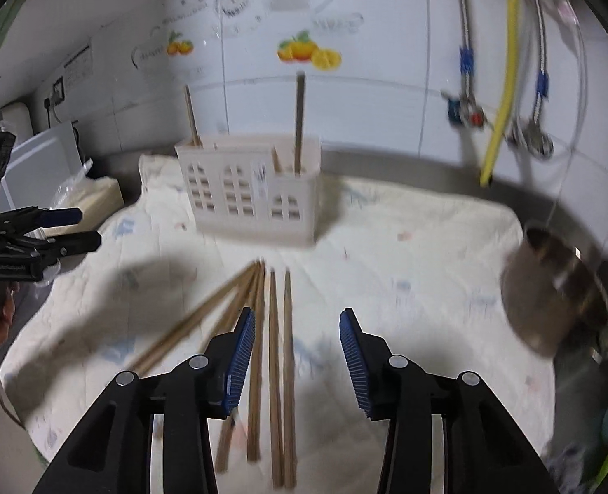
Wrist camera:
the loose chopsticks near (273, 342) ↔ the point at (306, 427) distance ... 8.9cm
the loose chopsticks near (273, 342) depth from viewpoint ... 22.9cm
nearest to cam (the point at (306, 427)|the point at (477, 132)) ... the point at (306, 427)
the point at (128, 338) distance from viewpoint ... 22.0cm
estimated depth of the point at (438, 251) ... 34.2cm
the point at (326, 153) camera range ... 37.3cm
